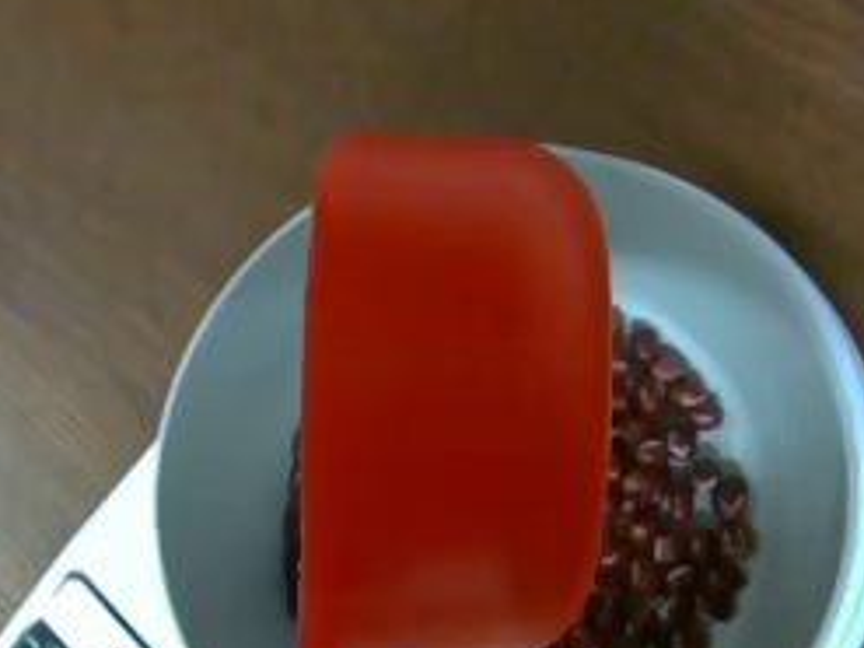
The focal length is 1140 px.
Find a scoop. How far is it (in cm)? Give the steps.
Location: (459, 271)
Endpoints: (303, 505), (600, 518)
Apparent size = √((600 - 303)² + (518 - 505)²) = 297 px
Actual size ≈ 2.3 cm
Distance from the camera = focal length · actual size / apparent size = 1140 · 2.3 / 297 = 8.8 cm
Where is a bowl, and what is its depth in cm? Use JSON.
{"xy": [708, 278], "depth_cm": 20.2}
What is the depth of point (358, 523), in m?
0.09
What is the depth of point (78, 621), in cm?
28.7
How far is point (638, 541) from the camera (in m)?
0.22
